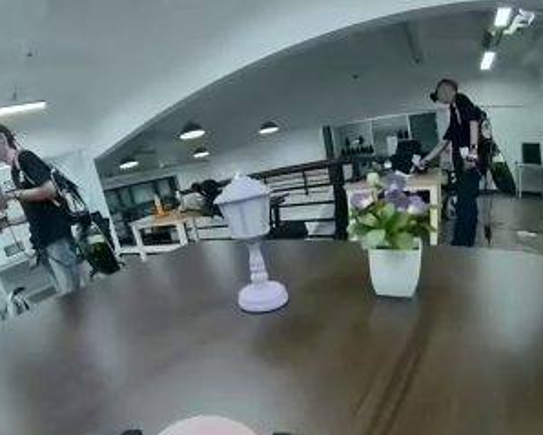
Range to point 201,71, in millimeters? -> 3332 millimeters
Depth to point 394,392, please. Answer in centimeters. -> 20.6 centimeters
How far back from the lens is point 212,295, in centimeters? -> 48.1 centimeters
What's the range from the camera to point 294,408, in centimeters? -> 19.8 centimeters
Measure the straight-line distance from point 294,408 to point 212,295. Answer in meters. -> 0.313 meters
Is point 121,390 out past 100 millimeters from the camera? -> yes
